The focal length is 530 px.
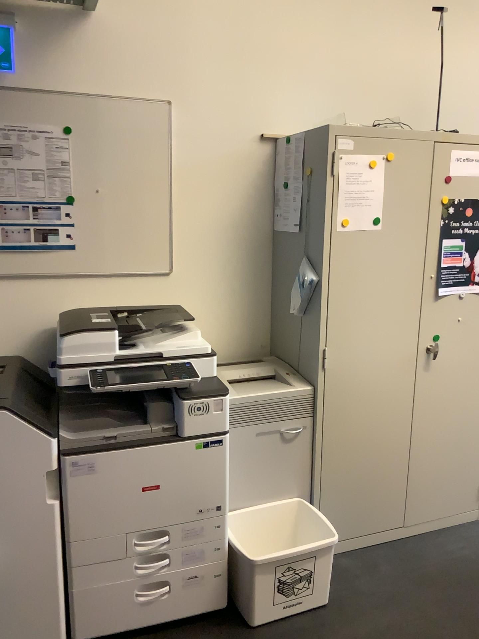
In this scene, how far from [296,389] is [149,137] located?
49.6 inches

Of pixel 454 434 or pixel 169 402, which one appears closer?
pixel 169 402

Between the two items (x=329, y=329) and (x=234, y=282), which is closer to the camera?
(x=329, y=329)

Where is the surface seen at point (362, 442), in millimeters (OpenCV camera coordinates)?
(561, 588, 2418)

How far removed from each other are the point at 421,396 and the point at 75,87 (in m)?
2.04

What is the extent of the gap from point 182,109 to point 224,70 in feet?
0.89

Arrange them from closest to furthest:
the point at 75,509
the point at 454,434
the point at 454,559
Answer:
the point at 75,509, the point at 454,559, the point at 454,434

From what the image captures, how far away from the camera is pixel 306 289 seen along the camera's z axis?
7.34 ft

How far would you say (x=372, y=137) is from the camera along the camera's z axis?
2.14 m

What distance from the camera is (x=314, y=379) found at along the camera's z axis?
7.46ft

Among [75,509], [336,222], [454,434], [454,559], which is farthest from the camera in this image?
[454,434]

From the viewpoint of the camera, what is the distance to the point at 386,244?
2.26 m

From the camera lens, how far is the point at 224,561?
2.05 m

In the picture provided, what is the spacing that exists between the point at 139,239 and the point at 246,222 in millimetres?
527

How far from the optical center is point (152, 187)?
7.74ft

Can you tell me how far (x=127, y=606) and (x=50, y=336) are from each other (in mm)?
1120

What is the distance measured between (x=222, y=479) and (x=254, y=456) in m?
0.31

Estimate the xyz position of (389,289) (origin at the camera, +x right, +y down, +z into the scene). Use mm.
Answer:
(656, -100, 2311)

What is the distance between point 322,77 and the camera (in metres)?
2.56

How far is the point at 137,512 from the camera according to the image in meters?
1.88

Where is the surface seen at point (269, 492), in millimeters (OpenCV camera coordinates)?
(135, 782, 2320)

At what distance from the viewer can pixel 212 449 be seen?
1.92m

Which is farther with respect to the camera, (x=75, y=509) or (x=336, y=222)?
(x=336, y=222)
